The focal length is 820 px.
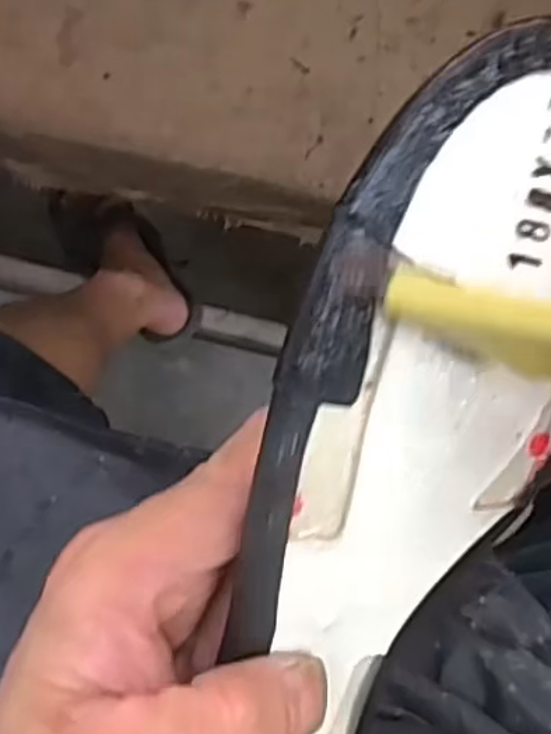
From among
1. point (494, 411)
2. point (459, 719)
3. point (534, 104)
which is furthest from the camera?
point (459, 719)

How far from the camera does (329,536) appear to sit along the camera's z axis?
0.17 m

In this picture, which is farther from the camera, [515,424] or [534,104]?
[515,424]

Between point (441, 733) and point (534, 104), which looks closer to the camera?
point (534, 104)

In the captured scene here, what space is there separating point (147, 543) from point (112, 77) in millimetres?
325

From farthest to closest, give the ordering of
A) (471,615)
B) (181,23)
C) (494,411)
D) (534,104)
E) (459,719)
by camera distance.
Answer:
1. (471,615)
2. (459,719)
3. (181,23)
4. (494,411)
5. (534,104)

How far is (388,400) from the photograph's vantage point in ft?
0.52

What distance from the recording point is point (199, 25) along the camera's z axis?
0.43m

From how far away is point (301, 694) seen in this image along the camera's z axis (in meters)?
0.18

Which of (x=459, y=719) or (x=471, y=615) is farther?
(x=471, y=615)

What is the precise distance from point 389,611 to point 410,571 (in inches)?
0.51

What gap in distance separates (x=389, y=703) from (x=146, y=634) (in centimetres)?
35.7

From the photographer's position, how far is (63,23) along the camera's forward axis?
43.9 centimetres

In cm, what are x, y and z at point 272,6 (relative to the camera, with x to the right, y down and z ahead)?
(-0.2, -19.7, 43.3)

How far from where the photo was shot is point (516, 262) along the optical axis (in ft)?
0.53

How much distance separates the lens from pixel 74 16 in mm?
440

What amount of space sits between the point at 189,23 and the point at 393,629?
0.35 metres

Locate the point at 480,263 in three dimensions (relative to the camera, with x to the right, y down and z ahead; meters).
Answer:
(0.041, -0.021, 0.160)

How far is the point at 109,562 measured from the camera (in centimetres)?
17.9

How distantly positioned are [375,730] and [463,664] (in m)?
0.07

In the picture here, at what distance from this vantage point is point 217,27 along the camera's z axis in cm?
43.3

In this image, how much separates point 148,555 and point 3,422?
0.41m

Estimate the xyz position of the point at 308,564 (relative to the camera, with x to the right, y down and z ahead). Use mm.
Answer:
(7, 41, 174)
